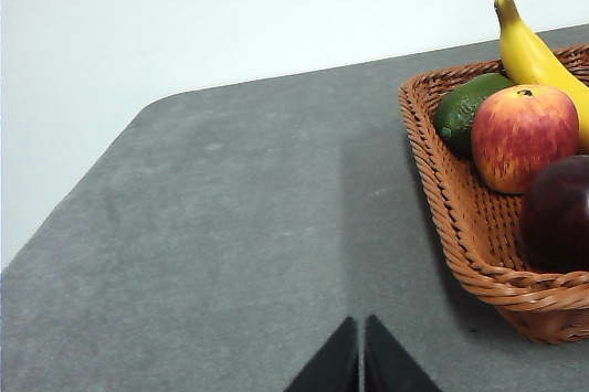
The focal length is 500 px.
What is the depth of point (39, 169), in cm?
75.5
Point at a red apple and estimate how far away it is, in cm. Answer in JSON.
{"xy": [526, 124], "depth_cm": 31.3}
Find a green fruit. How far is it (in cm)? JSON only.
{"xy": [460, 104], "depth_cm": 38.4}
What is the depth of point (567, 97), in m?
0.328
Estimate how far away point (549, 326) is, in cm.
23.4
